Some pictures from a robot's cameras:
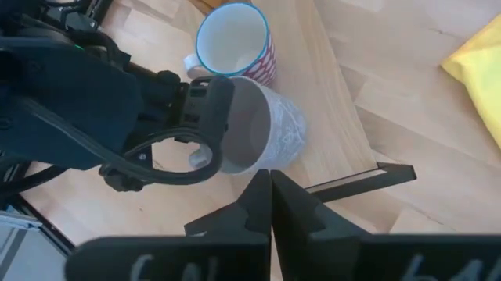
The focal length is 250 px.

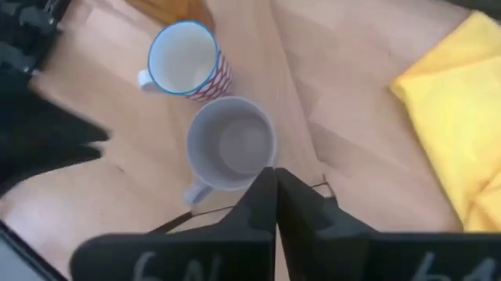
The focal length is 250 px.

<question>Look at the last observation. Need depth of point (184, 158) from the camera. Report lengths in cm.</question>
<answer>43.6 cm</answer>
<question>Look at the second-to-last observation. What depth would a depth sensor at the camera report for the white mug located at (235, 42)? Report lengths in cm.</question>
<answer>28.9 cm</answer>
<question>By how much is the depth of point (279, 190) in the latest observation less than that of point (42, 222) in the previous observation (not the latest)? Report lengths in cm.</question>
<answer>43.9 cm</answer>
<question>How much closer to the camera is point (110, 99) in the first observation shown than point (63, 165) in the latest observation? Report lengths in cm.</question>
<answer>8.4 cm</answer>
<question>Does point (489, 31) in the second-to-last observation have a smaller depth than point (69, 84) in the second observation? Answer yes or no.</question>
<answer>yes</answer>
